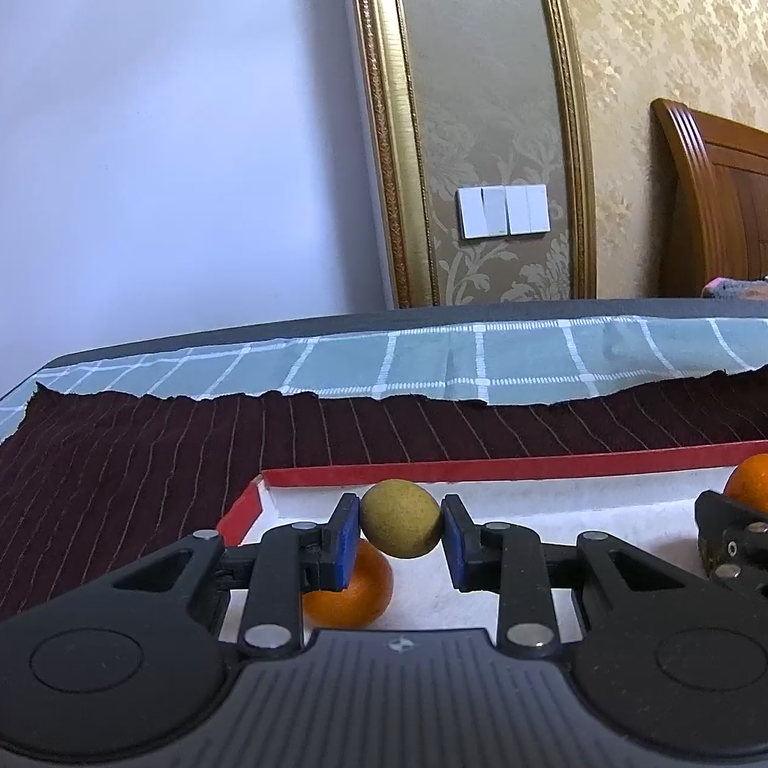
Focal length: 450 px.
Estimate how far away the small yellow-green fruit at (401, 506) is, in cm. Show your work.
True size ≈ 2.6 cm
Edge pixels: (401, 479), (401, 558)
Apparent size = 558 - 479 = 79 px
Distance from the camera = focal length * true size / apparent size = 450 * 2.6 / 79 = 14.8 cm
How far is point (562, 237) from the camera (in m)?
0.773
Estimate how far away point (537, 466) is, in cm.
21.8
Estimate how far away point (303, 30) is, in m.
0.594
